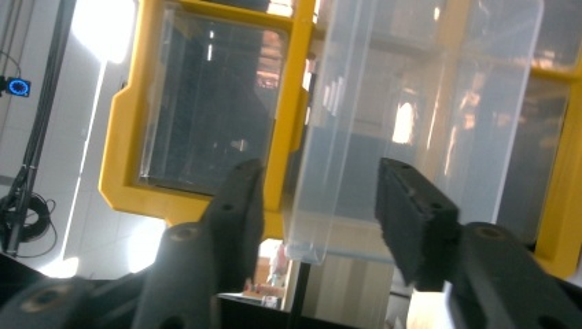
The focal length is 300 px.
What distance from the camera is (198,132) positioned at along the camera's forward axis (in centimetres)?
19.3

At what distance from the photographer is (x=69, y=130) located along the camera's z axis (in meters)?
1.910

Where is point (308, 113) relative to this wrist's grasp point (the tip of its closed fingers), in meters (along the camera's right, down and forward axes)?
(0.001, -0.041, 0.078)

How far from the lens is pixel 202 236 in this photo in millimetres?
69

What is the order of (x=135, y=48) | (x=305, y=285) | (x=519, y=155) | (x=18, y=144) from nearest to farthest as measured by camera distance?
(x=135, y=48)
(x=519, y=155)
(x=305, y=285)
(x=18, y=144)

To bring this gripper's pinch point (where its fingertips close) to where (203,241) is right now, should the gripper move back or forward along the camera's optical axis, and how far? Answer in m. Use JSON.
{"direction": "back", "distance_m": 0.047}

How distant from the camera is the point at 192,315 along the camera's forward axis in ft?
0.155

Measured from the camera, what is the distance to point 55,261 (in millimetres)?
1895

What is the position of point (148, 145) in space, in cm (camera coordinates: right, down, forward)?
(-8.9, -1.2, 18.6)

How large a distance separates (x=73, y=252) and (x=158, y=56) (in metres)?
2.454

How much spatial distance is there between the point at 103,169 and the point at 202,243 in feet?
0.490

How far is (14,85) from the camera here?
127.9 cm

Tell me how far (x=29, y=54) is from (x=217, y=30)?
233.7 cm

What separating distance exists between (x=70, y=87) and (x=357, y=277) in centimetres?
201.9

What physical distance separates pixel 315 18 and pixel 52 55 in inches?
77.15

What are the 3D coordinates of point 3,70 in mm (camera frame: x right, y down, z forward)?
(-1720, -562, 1770)

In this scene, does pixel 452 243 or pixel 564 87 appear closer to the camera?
pixel 452 243

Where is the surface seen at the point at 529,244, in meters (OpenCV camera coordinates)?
(0.163, 0.055, 0.203)

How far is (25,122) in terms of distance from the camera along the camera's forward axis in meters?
1.799

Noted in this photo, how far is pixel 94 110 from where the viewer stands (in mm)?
2128

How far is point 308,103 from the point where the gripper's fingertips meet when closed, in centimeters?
9.1

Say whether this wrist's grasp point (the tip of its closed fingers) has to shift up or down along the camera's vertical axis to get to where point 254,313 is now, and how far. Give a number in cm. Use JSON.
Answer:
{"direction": "down", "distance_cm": 53.9}

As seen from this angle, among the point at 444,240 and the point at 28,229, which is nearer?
the point at 444,240

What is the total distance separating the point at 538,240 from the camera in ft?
0.657

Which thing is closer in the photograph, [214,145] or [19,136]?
[214,145]

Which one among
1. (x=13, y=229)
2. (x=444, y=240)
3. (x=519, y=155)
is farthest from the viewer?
(x=13, y=229)

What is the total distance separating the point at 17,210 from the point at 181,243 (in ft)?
6.466
